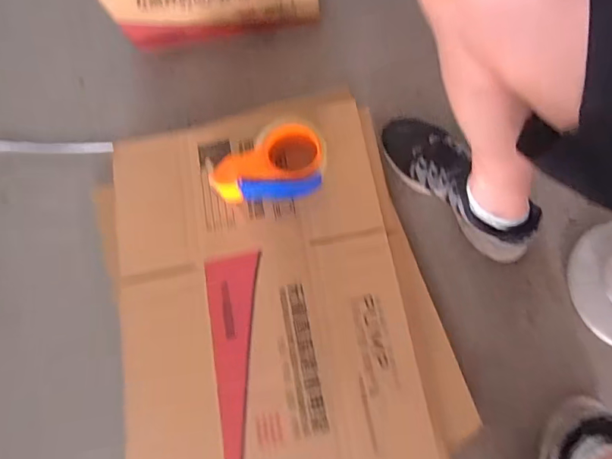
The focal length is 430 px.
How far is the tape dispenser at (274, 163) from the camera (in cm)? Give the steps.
Edge pixels: (209, 173), (324, 162)
Physical size ≈ 16.5 cm
Size in the image = √((324 − 209)² + (173 − 162)²) = 116 px
Depth = focal length × physical size ÷ size in the image = 430 × 16.5 ÷ 116 = 61.2 cm
